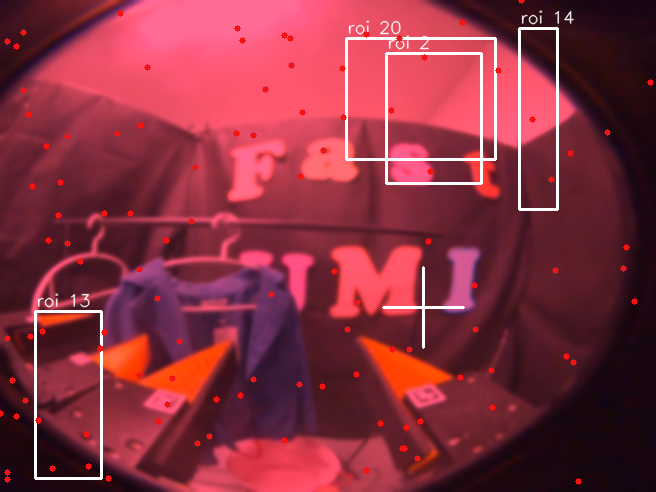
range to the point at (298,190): 91.9cm
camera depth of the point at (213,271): 87.3cm
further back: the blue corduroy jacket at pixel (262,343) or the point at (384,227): The point at (384,227)
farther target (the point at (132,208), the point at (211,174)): The point at (211,174)
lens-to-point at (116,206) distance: 59.4cm
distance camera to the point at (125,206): 62.4cm
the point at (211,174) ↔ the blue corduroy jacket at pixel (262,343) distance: 110.2cm
